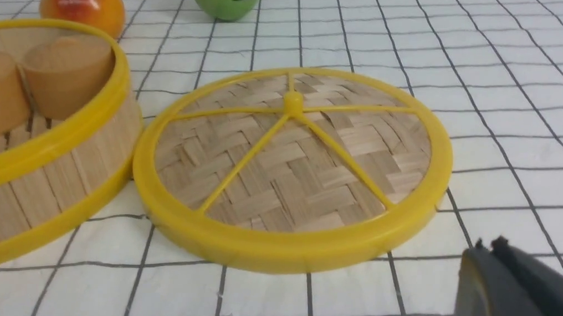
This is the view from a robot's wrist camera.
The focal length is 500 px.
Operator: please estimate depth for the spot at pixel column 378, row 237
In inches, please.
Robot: Around 11.3 in.
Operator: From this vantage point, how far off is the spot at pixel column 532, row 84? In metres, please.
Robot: Around 0.444 m.
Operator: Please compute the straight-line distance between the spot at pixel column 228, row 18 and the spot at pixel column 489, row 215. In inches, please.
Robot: Around 14.8 in.
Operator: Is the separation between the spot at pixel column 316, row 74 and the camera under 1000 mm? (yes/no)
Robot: Yes.
